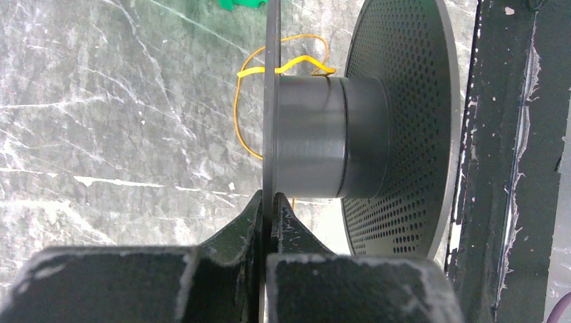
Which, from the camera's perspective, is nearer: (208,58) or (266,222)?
(266,222)

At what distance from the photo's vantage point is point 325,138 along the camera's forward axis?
0.543 feet

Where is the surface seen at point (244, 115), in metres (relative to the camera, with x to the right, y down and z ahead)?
(-0.045, -0.054, 0.326)

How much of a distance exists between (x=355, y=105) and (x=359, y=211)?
7.5 cm

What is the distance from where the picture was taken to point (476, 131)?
33.3cm

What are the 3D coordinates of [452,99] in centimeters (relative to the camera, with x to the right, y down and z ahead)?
(6.6, -2.5, 11.4)

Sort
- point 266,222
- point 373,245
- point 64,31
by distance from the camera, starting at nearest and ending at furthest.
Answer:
point 266,222 < point 373,245 < point 64,31

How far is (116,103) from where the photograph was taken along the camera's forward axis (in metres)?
0.323

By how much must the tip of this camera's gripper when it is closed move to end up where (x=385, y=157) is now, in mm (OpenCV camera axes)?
(63, -21, 16)

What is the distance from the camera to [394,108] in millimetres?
161

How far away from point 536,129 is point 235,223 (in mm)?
389

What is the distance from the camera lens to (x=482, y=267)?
336mm

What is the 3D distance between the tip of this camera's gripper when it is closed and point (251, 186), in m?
0.182

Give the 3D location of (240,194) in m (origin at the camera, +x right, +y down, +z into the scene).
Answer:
(-0.050, 0.035, 0.328)

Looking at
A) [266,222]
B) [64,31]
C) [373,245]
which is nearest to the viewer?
[266,222]

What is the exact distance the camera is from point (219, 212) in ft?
1.076

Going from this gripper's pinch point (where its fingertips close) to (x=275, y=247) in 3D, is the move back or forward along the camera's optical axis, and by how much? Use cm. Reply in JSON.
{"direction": "back", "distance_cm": 6.7}

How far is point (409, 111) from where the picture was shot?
5.75 inches

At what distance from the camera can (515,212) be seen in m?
0.332

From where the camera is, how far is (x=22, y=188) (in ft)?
1.055

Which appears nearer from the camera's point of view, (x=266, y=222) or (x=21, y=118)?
(x=266, y=222)

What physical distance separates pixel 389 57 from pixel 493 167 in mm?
254

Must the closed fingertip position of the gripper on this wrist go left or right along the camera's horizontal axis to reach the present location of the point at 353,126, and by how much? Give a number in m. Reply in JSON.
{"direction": "right", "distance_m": 0.045}

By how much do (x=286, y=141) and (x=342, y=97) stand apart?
0.043m

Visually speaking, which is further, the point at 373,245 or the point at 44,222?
the point at 44,222

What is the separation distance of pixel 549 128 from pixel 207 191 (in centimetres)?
39.9

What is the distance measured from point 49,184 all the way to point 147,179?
0.359 feet
